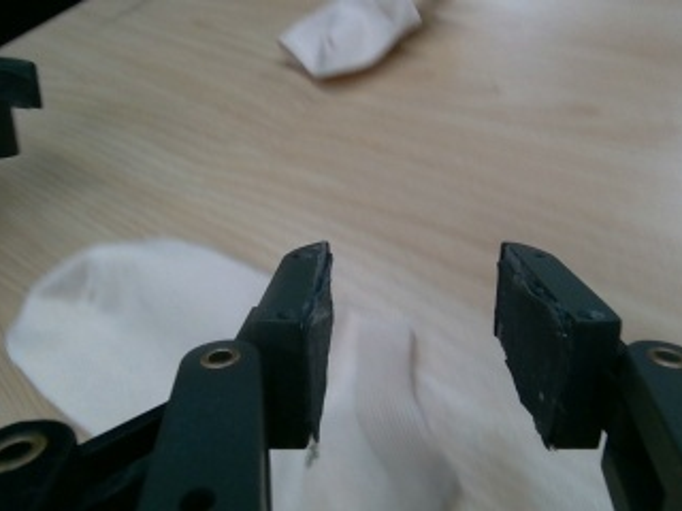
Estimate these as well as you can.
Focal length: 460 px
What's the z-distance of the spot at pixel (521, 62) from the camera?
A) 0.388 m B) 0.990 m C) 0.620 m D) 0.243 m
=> D
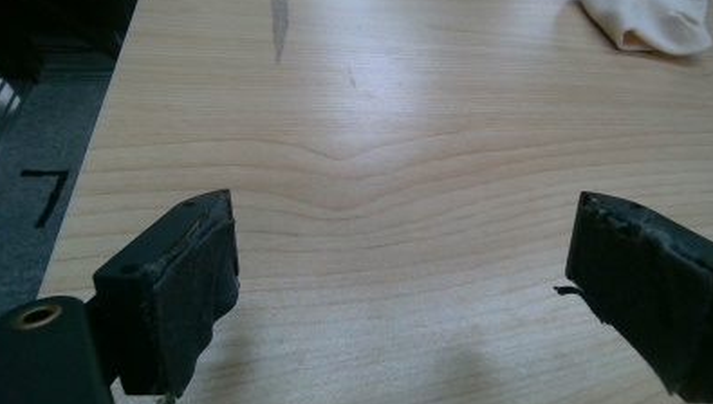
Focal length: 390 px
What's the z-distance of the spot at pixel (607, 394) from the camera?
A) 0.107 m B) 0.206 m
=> A
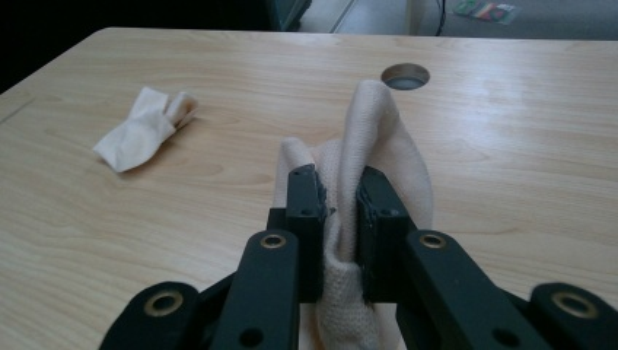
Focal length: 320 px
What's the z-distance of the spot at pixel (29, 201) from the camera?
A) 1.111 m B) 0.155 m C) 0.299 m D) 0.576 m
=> C
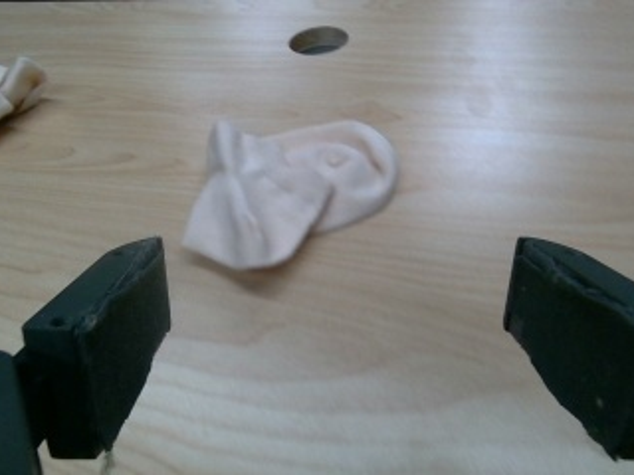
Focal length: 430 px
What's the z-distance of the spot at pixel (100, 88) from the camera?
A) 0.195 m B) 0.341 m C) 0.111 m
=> B
